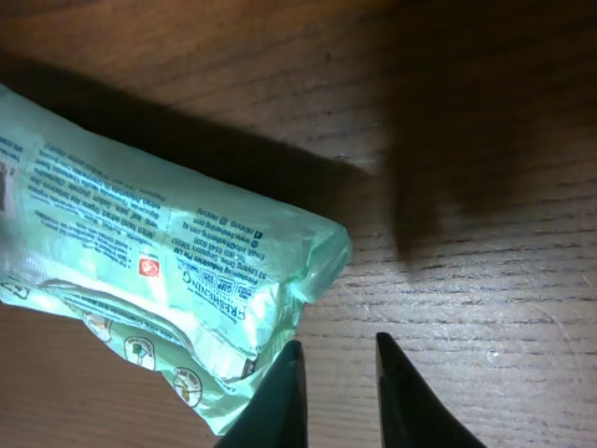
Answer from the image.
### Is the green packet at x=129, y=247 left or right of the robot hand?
left

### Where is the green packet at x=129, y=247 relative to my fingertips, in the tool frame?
49 mm left, 24 mm up, 17 mm forward

